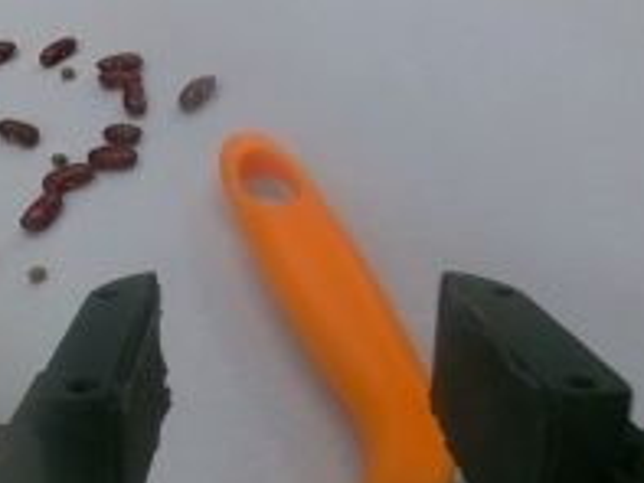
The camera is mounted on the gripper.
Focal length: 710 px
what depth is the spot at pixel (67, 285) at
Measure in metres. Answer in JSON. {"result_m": 0.187}
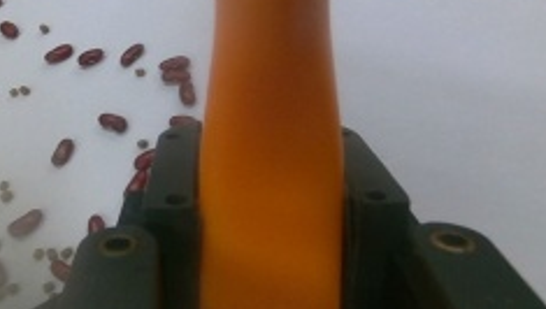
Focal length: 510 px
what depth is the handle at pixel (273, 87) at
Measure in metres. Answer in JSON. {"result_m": 0.084}
